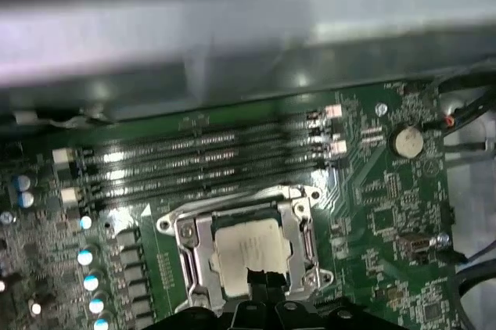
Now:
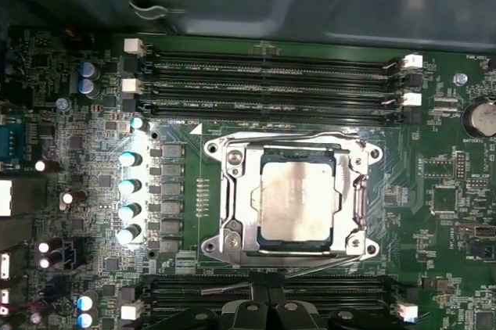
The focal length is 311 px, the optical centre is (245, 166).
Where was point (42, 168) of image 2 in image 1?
[3, 287]
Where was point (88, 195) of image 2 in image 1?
[57, 294]
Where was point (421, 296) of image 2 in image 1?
[376, 306]
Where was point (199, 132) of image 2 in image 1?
[149, 213]
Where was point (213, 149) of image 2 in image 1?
[165, 226]
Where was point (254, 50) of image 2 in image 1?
[184, 124]
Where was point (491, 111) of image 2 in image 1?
[412, 135]
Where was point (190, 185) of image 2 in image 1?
[151, 262]
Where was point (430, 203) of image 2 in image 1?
[372, 226]
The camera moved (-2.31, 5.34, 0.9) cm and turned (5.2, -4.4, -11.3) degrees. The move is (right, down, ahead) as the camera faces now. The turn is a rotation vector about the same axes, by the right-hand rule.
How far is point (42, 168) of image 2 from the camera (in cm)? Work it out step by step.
Match in image 1: (3, 287)
Lens distortion: small
With the camera's turn undone = (3, 287) rotated by (-5.2, 4.4, 11.3) degrees = (12, 265)
Shift in y = 265 - 168 = 97 px
Pixels from centre = 265 - 166 = 99 px
Depth = (focal length × move down - pixels from centre × move ahead) / shift = (311 × 5.34 - 99 × 0.9) / 97 = (1660.74 - 89.1) / 97 = 1571.64 / 97 = 16.2 cm
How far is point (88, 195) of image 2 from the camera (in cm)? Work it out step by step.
Match in image 1: (57, 294)
Lens distortion: small
With the camera's turn undone = (57, 294) rotated by (-5.2, 4.4, 11.3) degrees = (59, 284)
Shift in y = 284 - 195 = 89 px
Pixels from centre = 284 - 166 = 118 px
Depth = (focal length × move down - pixels from centre × move ahead) / shift = (311 × 5.34 - 118 × 0.9) / 89 = (1660.74 - 106.2) / 89 = 1554.54 / 89 = 17.5 cm
